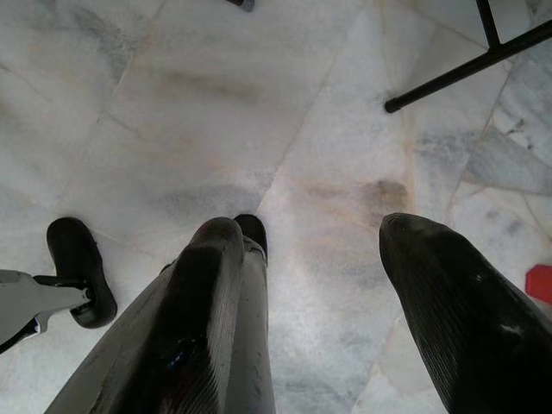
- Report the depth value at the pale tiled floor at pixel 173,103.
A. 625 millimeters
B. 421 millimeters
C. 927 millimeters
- A
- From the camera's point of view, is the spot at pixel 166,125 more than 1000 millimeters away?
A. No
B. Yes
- A
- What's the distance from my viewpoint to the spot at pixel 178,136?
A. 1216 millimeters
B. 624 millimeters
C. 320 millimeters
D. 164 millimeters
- B
